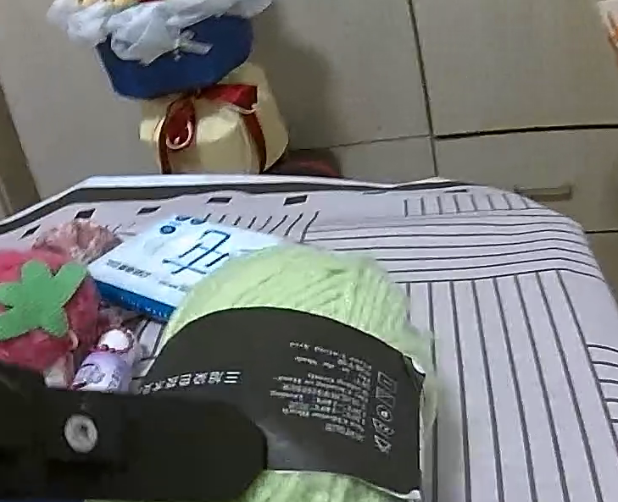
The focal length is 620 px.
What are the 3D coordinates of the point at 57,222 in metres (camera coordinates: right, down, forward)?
(-0.193, -0.028, 0.463)

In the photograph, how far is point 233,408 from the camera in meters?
0.106

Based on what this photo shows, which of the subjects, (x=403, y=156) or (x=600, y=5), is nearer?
(x=600, y=5)

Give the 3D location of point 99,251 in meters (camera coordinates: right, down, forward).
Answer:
(-0.106, -0.002, 0.311)

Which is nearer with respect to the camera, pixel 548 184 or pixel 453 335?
pixel 453 335

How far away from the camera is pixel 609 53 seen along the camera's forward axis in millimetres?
899

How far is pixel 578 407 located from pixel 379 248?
0.149 meters

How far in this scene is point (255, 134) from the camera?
828mm

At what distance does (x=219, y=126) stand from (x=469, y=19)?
42.6 cm

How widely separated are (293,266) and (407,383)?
39 mm

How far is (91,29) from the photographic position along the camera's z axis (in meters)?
0.697

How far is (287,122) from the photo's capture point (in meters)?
1.018

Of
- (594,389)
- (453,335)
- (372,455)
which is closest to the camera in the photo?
(372,455)

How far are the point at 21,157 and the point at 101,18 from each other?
2.291 feet

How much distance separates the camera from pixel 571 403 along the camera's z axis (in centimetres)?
20.2

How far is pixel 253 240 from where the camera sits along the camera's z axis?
29.9 cm

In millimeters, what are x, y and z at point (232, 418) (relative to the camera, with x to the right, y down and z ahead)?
(-13, 28, 102)

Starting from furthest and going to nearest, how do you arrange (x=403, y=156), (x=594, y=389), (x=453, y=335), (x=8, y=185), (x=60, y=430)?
(x=8, y=185), (x=403, y=156), (x=453, y=335), (x=594, y=389), (x=60, y=430)

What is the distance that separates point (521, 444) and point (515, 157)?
88.5 centimetres

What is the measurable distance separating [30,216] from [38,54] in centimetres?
61.3

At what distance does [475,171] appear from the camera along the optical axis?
1022 millimetres

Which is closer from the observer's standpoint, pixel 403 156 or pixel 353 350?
pixel 353 350

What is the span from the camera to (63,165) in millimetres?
1083
